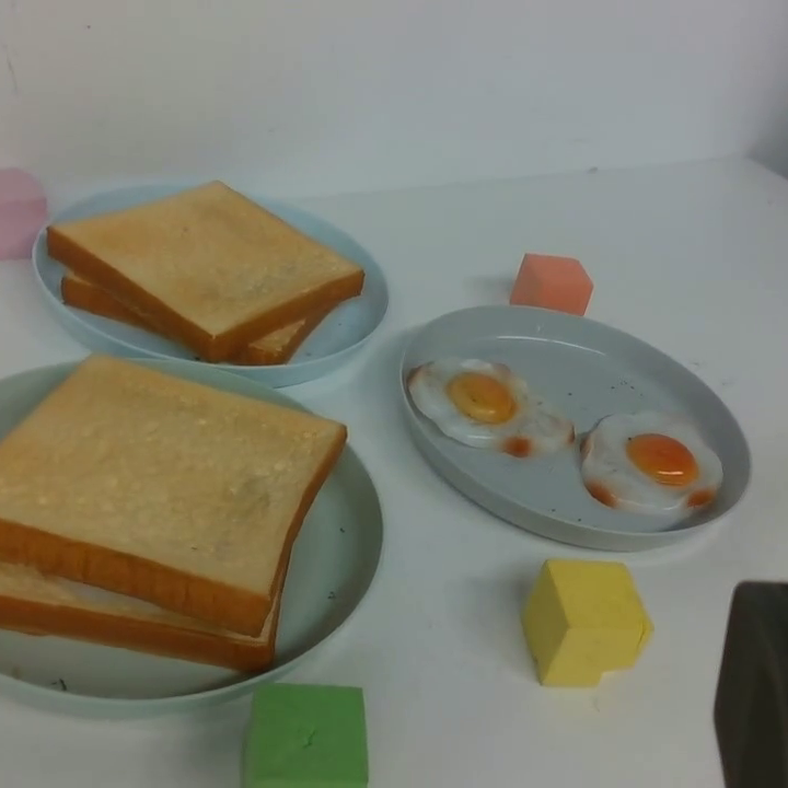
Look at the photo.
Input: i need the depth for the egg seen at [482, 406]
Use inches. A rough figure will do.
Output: Looks like 20 in.
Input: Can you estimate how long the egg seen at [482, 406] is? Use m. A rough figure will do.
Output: It comes to about 0.09 m.
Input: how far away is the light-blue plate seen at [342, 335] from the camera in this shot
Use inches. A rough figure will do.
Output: 22 in or so.
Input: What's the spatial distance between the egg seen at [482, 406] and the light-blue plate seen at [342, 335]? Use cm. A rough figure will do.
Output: Best guess: 10 cm.
